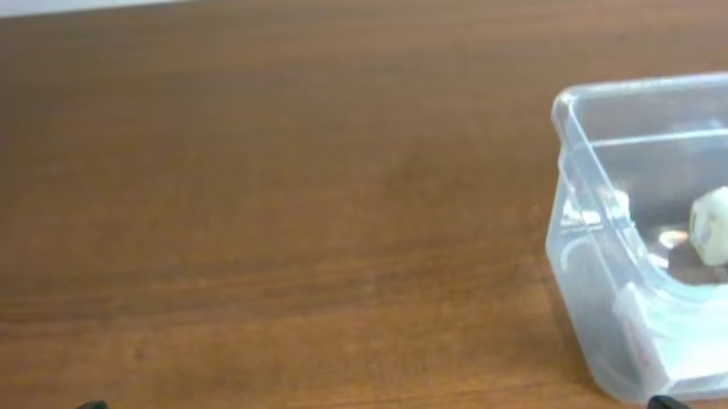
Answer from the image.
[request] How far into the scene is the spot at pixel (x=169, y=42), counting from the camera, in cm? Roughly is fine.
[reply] 54 centimeters
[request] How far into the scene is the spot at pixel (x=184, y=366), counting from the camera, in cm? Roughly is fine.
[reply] 28 centimeters
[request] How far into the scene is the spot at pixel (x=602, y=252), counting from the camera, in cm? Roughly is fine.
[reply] 22 centimeters
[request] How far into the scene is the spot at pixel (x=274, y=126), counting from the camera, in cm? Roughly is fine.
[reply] 43 centimeters
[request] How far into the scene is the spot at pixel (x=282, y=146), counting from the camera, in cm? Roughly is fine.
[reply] 41 centimeters
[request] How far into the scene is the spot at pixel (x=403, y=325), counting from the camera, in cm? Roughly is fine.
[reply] 29 centimeters
